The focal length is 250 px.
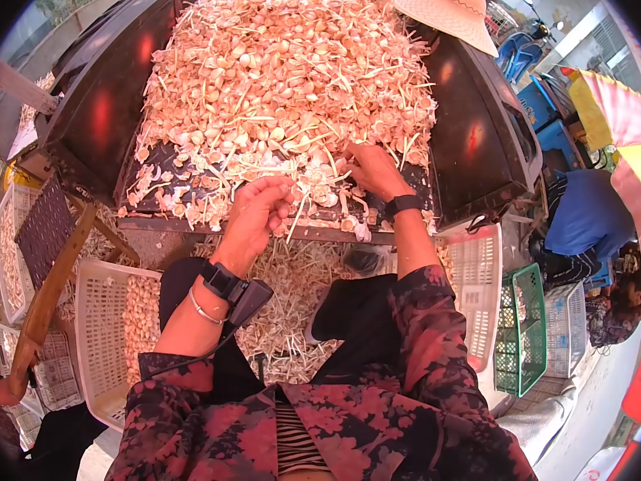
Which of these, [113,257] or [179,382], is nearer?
[179,382]

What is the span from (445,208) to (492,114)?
20.3cm

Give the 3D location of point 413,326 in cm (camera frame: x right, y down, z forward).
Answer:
(12.4, 11.5, 30.0)

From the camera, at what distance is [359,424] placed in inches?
7.97

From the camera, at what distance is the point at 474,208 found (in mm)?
357

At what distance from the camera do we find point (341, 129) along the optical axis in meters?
0.432

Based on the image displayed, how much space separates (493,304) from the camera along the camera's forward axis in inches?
22.94

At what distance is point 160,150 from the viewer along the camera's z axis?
1.219ft

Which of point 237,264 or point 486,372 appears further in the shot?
point 486,372

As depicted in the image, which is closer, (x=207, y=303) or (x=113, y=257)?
(x=207, y=303)

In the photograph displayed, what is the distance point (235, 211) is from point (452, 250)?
31.41 inches

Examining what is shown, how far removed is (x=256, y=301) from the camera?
0.301 metres

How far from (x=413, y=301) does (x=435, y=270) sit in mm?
54

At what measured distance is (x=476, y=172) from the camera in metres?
0.342

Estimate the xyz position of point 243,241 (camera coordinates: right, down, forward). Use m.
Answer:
(-0.095, 0.001, 0.297)

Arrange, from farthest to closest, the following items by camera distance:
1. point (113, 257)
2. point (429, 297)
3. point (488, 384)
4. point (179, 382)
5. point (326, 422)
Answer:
point (488, 384) → point (113, 257) → point (429, 297) → point (179, 382) → point (326, 422)

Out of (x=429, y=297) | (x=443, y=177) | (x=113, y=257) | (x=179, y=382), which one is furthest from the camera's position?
(x=113, y=257)

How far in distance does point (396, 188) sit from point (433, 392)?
280mm

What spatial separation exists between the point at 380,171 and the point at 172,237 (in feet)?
1.661

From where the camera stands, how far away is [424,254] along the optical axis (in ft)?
1.073

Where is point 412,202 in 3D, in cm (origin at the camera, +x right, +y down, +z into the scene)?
(13.9, -5.7, 35.2)

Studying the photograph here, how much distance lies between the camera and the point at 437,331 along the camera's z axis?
0.935 feet

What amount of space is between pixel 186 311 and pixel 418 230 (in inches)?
13.09
